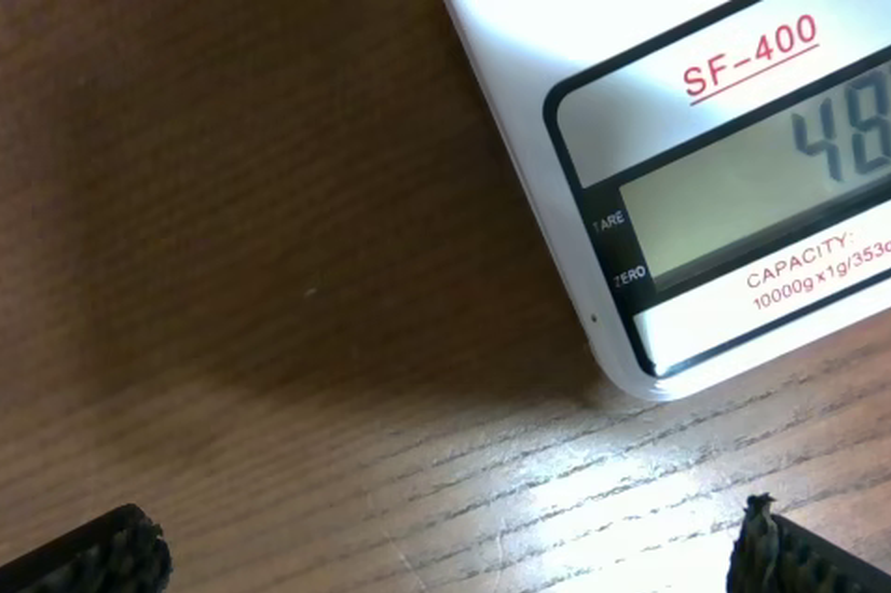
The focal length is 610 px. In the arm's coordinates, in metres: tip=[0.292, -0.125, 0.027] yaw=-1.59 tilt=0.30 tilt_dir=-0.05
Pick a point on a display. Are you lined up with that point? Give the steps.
Display: pixel (785, 168)
Where the gripper would land: (444, 460)
Offset right in the picture: about 0.059 m
Offset up in the picture: about 0.061 m
Picture right, in the arm's axes = (cos(yaw), sin(yaw)) = (cos(-1.59), sin(-1.59)) = (-0.019, -1.000)
Picture up, in the arm's axes = (-sin(yaw), cos(yaw)) = (1.000, -0.019)
Move = offset right * picture right + offset up * picture up = 0.059 * (-0.019, -1.000) + 0.061 * (1.000, -0.019) = (0.060, -0.060) m
Target = tip + move = (0.292, -0.125) + (0.060, -0.060) = (0.352, -0.185) m
Distance to move = sqrt(0.060^2 + (-0.060)^2) = 0.085 m
Lined up (within 0.02 m)? 0.085 >= 0.02, so no
